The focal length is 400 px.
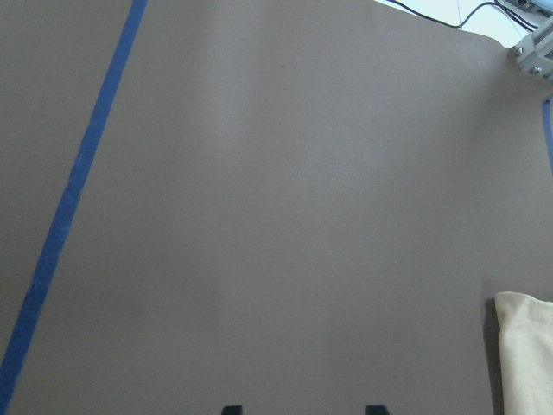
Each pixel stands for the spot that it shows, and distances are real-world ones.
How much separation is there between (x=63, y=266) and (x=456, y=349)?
26.0cm

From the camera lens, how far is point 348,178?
30.7 centimetres

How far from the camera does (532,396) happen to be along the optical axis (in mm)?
280

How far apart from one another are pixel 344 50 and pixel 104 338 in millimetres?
294

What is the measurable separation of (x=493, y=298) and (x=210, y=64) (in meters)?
0.281

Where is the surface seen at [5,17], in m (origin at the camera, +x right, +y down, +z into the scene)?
(-0.184, -0.131, 0.271)

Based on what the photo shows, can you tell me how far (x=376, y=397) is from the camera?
25.2 cm

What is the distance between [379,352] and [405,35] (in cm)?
29.6

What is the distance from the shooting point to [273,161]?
0.961 ft

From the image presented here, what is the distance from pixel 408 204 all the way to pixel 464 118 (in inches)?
4.69

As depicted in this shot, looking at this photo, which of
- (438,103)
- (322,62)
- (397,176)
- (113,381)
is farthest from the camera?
(438,103)

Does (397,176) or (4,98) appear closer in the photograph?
(4,98)

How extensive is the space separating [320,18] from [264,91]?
0.345ft

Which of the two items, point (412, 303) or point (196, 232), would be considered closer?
point (196, 232)

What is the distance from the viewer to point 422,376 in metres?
0.266

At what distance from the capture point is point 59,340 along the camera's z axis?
0.699ft

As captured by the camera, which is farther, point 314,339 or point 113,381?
point 314,339

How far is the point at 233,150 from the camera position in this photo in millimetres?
286

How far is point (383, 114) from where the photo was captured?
342 millimetres

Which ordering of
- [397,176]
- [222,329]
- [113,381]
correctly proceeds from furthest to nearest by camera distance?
[397,176] → [222,329] → [113,381]

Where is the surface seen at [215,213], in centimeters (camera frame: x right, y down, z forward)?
(-4.0, 0.2, 26.5)

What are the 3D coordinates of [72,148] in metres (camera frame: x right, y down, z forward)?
(-0.129, -0.039, 0.252)

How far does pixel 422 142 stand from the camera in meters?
0.344
